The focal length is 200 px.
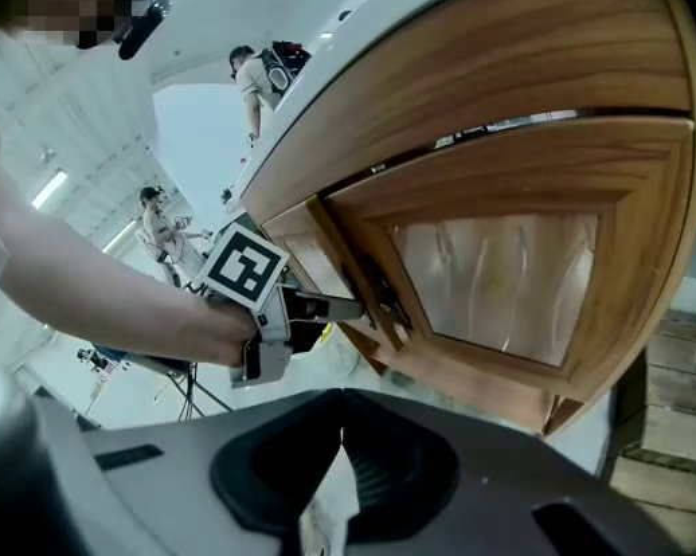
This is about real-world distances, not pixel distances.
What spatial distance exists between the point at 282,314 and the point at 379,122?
0.18 m

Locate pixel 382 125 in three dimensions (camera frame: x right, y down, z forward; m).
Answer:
(0.023, -0.105, 0.122)

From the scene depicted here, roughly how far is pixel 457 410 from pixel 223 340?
0.66m

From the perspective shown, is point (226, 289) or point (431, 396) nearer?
point (226, 289)

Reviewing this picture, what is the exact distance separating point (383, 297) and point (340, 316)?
6.8cm

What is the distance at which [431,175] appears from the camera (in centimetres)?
12.7

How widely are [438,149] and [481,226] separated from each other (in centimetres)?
6.1

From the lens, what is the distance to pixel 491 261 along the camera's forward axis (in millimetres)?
144

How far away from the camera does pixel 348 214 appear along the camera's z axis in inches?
8.43

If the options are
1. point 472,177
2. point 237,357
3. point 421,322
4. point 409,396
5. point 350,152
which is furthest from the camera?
point 409,396

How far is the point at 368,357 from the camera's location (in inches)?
26.86

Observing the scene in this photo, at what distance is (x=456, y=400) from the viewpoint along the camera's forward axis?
52.5 cm

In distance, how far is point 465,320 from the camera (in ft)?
0.70

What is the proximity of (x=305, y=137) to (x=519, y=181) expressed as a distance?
0.17m

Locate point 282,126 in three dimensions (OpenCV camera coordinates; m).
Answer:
(-0.065, -0.153, 0.176)

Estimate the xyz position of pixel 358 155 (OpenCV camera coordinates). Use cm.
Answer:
(0.8, -10.0, 15.3)

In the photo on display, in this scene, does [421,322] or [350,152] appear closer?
[350,152]

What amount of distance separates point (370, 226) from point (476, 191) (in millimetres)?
111

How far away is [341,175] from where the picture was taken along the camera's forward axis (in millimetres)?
180

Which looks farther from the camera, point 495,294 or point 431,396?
point 431,396

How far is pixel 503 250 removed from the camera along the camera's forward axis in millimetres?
130

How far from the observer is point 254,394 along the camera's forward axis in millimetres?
998

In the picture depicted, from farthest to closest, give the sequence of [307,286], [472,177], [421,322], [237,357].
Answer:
[307,286] > [421,322] > [237,357] > [472,177]
